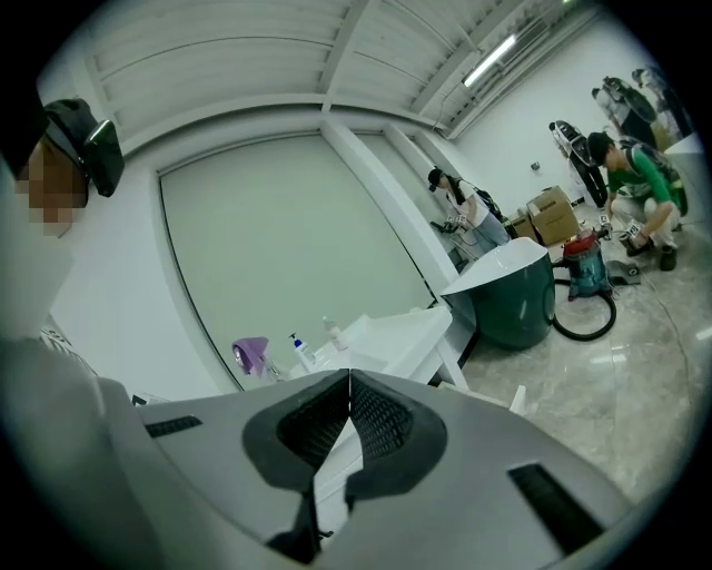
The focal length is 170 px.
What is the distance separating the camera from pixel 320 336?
38.00 inches

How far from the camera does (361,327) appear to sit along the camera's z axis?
32.71 inches

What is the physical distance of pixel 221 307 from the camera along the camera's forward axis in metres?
0.775

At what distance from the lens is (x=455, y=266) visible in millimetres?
1786

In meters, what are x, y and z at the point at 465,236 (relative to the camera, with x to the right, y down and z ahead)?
(1.198, -0.549, 1.568)

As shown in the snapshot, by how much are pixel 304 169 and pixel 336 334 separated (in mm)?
1335

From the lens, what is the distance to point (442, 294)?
0.948m

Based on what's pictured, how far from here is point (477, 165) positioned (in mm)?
2369

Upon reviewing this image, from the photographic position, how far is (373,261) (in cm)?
124.5

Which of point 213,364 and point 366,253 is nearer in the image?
point 213,364

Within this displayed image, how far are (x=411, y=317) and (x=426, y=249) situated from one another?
92.4 centimetres

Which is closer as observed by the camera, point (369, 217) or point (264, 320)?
point (264, 320)

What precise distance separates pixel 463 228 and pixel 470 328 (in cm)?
102.5

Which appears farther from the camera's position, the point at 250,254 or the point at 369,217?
the point at 369,217

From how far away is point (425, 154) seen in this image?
7.246ft

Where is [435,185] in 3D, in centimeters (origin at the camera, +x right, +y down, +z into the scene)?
(84.5, -105.9, 148.1)

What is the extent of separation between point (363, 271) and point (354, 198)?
657 mm
